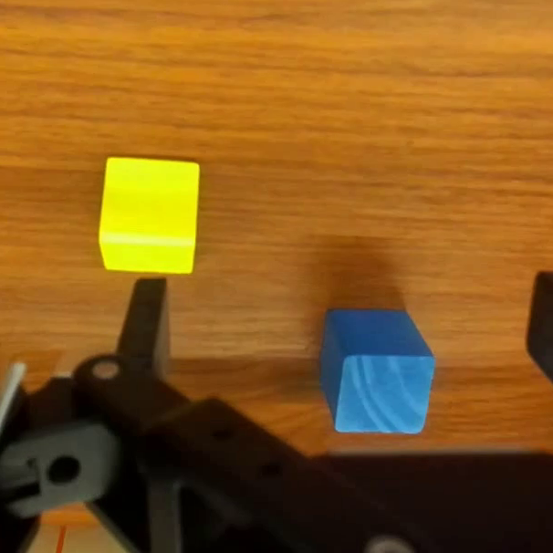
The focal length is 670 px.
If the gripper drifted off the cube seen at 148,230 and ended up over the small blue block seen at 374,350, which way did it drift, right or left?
Right.
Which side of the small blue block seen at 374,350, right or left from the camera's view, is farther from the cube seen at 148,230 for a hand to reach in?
Right.
